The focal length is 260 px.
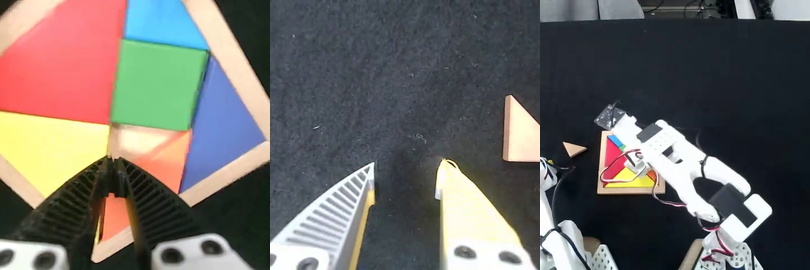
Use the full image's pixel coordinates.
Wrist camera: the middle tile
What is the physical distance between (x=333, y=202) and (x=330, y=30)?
0.313 ft

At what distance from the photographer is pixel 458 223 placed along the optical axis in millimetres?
90

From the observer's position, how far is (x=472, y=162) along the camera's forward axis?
14.4 centimetres

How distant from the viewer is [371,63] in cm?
14.1

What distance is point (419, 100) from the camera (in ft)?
0.47

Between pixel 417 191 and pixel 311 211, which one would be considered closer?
pixel 311 211

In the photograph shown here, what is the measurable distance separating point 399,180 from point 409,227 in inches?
1.04

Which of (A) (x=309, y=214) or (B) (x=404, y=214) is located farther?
(B) (x=404, y=214)

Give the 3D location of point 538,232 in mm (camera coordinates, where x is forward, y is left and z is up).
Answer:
(146, -73, -54)

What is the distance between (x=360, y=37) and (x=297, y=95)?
4.8 cm

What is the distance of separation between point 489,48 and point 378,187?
0.10m

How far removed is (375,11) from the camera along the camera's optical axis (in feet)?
0.46

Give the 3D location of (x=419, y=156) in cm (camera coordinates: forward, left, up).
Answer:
(14.3, -0.8, -1.2)

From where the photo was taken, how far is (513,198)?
145 mm

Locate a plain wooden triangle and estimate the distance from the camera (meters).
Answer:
(526, 135), 0.142 meters

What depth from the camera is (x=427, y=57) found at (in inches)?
5.62

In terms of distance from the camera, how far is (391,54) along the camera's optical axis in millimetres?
142

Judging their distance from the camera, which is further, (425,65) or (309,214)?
(425,65)
